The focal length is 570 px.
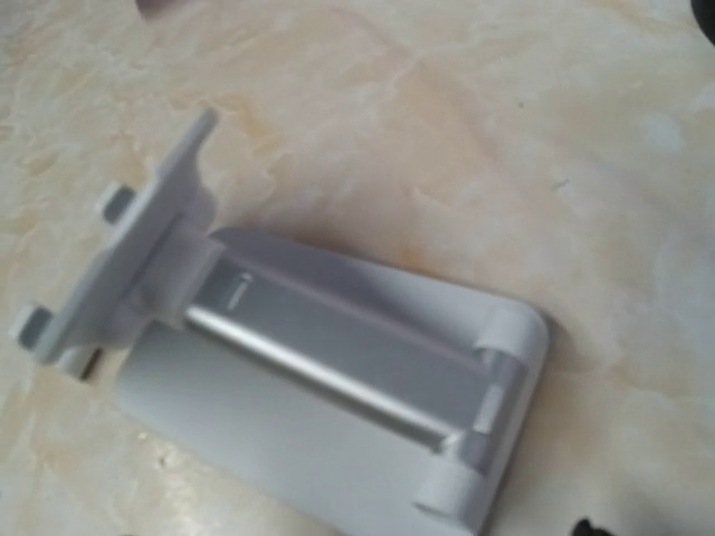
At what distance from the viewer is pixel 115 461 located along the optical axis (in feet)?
0.503

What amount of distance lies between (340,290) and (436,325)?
3.1 centimetres

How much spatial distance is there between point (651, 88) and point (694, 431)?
4.37 inches

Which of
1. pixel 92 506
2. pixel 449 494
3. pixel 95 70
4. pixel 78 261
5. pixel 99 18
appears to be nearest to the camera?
pixel 449 494

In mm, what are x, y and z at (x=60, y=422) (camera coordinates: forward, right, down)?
(167, -93, 49)

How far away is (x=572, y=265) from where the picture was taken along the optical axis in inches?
5.67

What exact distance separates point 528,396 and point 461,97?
0.111 meters

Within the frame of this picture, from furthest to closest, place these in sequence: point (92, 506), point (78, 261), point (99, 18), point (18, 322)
1. point (99, 18)
2. point (78, 261)
3. point (18, 322)
4. point (92, 506)

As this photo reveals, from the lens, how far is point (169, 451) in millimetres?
150

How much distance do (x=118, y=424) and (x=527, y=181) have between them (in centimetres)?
14.1

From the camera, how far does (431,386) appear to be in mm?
109

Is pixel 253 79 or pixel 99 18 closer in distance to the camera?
pixel 253 79

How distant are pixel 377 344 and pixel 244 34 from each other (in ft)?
0.654

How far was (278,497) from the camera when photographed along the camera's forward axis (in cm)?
13.4

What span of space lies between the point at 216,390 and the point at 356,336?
2.38 inches

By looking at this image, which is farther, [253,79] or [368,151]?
[253,79]

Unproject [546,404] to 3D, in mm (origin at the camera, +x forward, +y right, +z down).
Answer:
(127, 45, 32)

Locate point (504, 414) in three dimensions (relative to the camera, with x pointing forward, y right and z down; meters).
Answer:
(0.106, 0.029, 0.028)

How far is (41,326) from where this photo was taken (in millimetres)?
170

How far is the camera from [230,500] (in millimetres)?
137

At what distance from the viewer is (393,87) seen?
0.203 metres

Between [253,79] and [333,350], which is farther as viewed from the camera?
[253,79]

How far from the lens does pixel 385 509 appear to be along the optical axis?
0.412ft
